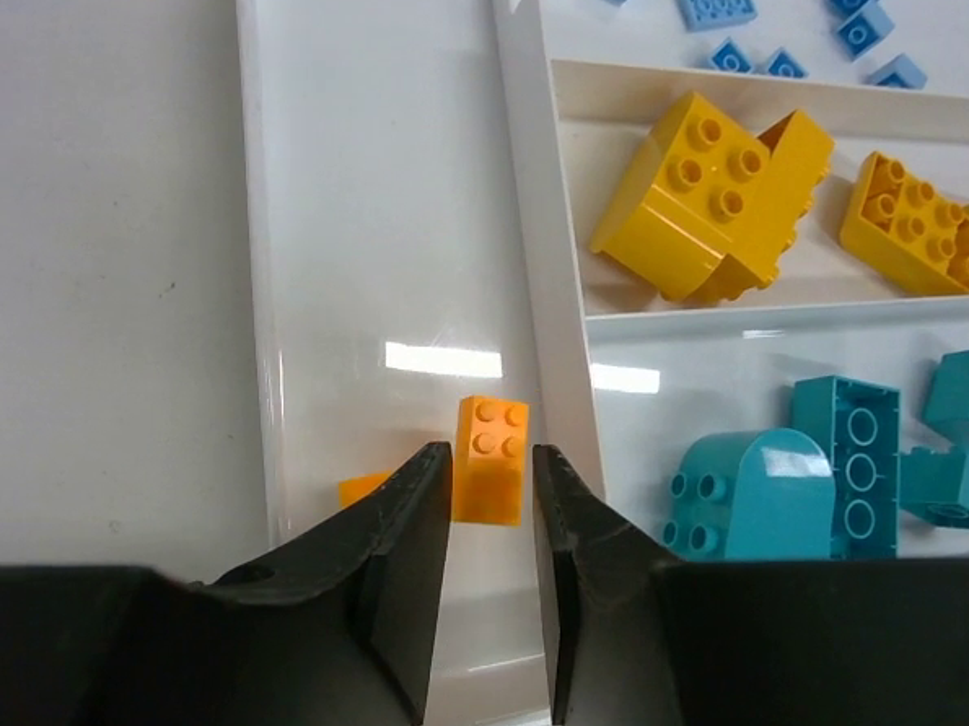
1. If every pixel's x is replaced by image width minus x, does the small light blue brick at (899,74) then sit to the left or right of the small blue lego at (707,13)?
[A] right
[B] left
B
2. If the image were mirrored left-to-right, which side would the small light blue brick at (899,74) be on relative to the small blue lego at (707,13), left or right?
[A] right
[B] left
B
